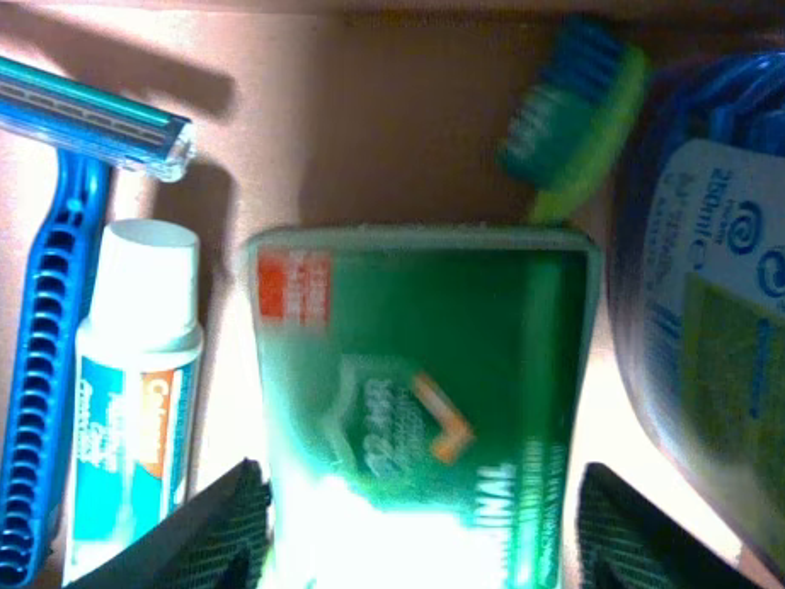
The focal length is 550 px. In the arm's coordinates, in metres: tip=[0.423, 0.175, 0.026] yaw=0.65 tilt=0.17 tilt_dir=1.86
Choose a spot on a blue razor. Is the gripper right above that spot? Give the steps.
Blue razor: at (106, 130)
Going straight down, the gripper lands at: (419, 506)
Gap right in the image ≈ -0.050 m
Gap up in the image ≈ 0.062 m
Image right, in the arm's axes = (cos(yaw), sin(yaw)) = (cos(0.65), sin(0.65)) = (0.796, 0.605)
Image up, in the arm's axes = (-sin(yaw), cos(yaw)) = (-0.605, 0.796)
Move = gap right × image right + gap up × image up = -0.050 × (0.796, 0.605) + 0.062 × (-0.605, 0.796) = (-0.077, 0.019) m
Target = tip + move = (0.423, 0.175) + (-0.077, 0.019) = (0.346, 0.194) m
Length of the move = √((-0.077)² + 0.019²) = 0.079 m
Lined up (within 0.02 m)? 0.079 ≥ 0.02, so no
